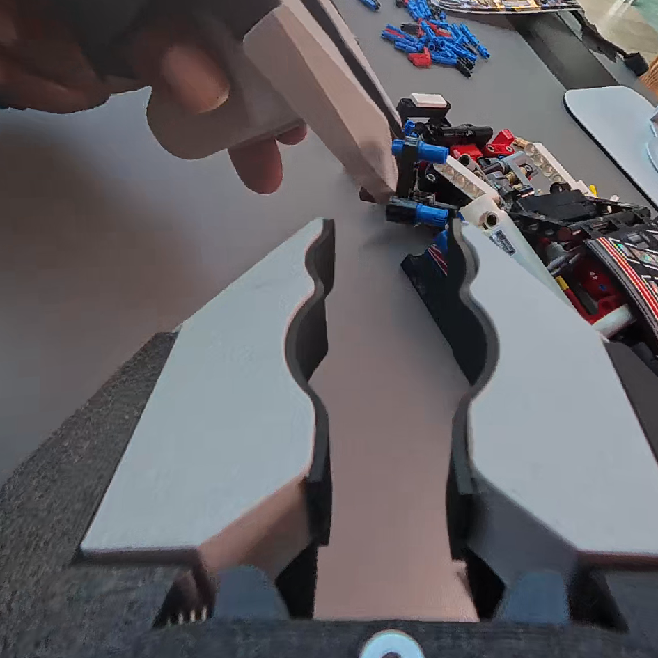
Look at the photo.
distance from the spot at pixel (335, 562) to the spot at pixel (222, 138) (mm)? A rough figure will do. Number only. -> 135
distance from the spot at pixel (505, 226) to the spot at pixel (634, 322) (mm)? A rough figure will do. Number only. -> 65
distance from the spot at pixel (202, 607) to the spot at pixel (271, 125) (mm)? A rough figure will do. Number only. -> 127
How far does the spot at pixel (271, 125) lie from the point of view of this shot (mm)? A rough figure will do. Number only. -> 159
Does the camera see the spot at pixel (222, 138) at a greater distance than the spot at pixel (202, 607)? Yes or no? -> yes
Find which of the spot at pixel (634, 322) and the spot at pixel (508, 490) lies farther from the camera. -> spot at pixel (634, 322)
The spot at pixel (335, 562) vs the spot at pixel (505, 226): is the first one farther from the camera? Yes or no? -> no
